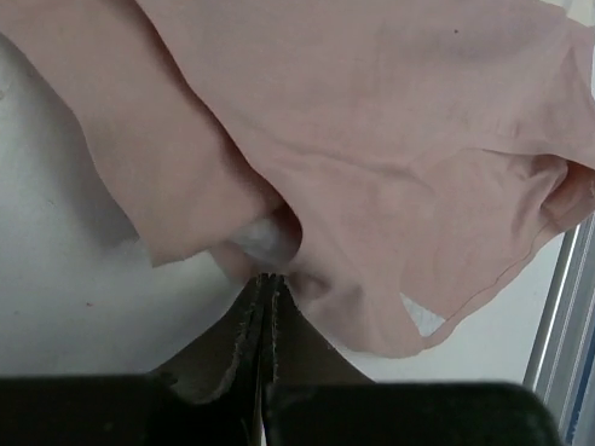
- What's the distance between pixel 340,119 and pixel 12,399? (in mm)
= 153
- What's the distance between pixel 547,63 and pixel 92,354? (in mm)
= 248
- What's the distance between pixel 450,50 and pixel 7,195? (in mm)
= 177
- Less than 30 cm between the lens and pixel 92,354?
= yep
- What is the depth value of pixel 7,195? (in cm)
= 11.9
